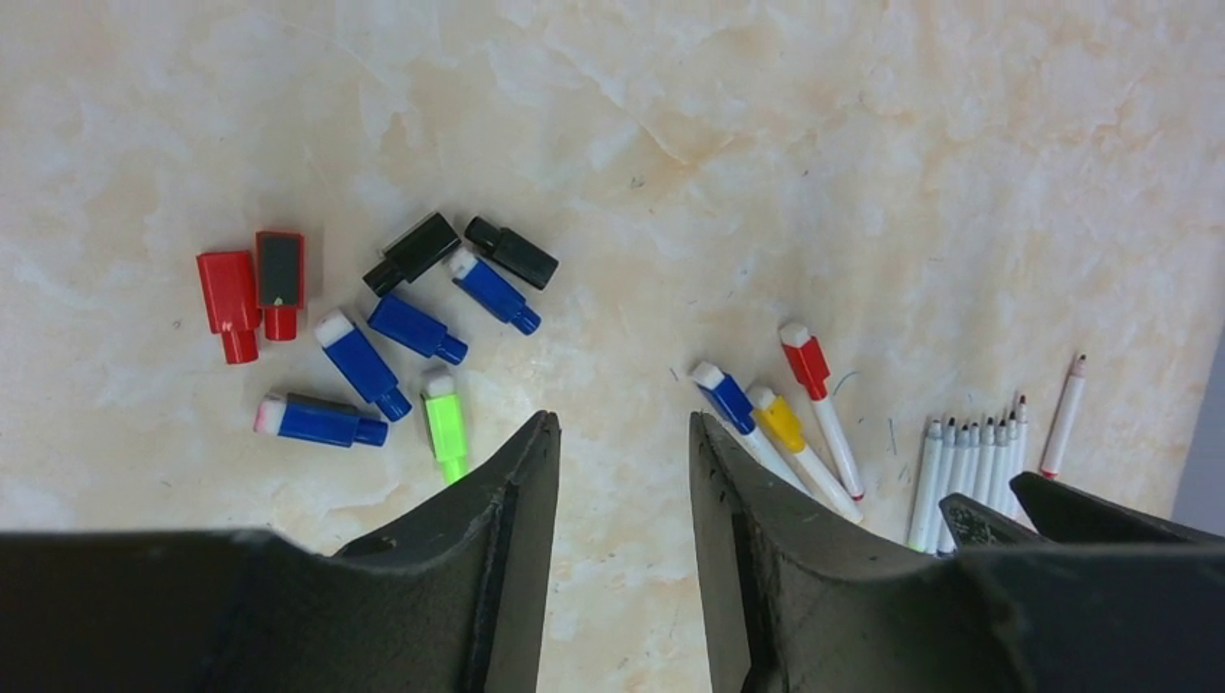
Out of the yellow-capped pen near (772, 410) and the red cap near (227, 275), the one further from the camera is the yellow-capped pen.
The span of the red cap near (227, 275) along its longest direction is 1.3 inches.
